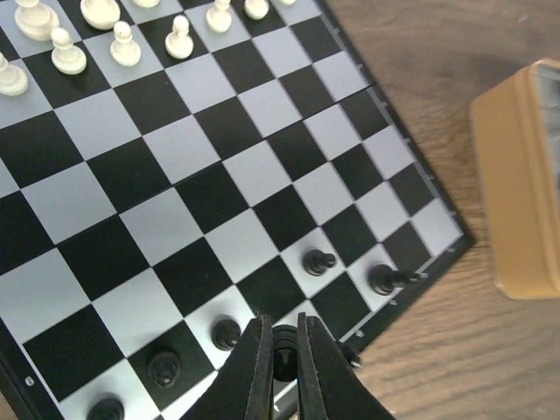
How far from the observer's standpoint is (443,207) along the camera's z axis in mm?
251

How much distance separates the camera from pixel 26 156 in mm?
168

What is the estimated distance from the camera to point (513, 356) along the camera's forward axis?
0.265 meters

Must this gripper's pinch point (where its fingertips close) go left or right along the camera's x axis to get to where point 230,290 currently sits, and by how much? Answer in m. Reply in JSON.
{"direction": "left", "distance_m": 0.030}

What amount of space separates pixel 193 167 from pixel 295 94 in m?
0.086

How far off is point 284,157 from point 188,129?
6.0cm

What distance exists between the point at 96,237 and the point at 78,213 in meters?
0.015

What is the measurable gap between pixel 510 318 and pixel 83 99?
13.24 inches

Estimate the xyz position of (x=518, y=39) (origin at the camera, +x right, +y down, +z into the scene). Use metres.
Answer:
(0.246, -0.181, 0.355)

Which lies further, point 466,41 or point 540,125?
point 466,41

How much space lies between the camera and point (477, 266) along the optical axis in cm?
27.2

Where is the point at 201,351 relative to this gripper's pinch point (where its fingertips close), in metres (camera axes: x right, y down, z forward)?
(-0.043, 0.037, 0.081)

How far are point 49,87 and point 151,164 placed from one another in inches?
2.56

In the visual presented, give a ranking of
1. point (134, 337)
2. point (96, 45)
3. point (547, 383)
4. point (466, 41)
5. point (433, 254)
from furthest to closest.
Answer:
1. point (466, 41)
2. point (547, 383)
3. point (433, 254)
4. point (96, 45)
5. point (134, 337)

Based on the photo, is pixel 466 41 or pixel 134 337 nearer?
pixel 134 337

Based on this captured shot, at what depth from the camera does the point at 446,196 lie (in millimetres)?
255

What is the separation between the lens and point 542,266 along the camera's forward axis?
238 mm

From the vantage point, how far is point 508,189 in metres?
0.265

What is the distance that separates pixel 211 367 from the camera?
176mm

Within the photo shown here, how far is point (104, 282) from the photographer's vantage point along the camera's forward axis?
6.61 inches

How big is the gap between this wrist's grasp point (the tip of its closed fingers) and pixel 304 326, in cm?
1.4

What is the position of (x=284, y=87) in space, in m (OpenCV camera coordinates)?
(0.001, -0.083, 0.227)

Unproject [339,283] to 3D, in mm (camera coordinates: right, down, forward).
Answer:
(35, 43, 210)

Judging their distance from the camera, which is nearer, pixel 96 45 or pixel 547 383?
pixel 96 45

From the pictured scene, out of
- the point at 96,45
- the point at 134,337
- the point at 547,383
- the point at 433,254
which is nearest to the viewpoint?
the point at 134,337

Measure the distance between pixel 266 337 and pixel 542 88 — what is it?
0.349 meters

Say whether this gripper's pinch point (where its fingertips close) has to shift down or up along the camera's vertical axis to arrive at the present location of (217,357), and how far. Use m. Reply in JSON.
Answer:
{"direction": "down", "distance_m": 0.041}
